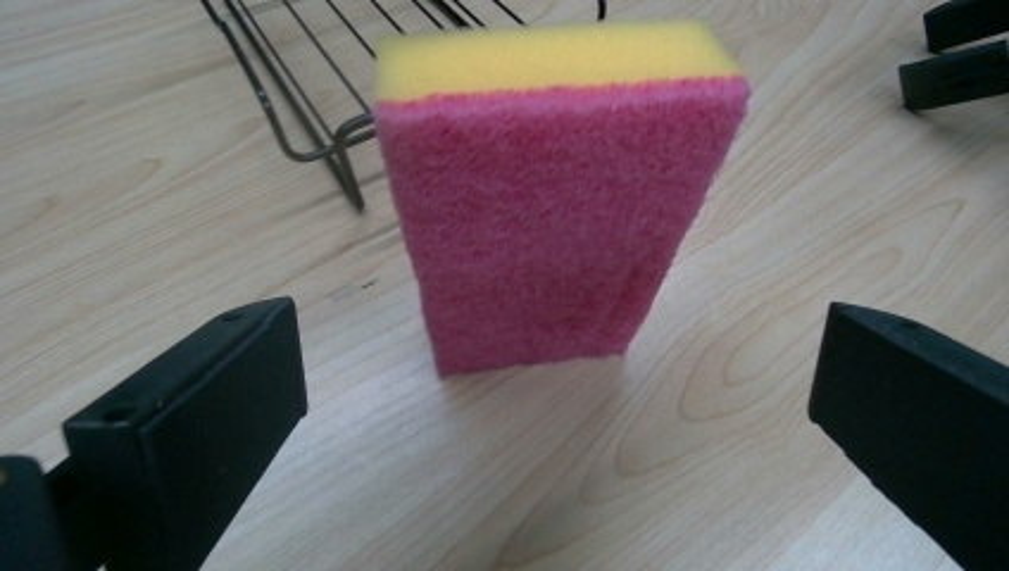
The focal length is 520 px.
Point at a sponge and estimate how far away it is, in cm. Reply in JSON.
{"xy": [553, 215], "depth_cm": 11.1}
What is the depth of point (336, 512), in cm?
15.6
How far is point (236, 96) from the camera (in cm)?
25.7
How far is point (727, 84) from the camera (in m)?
0.092
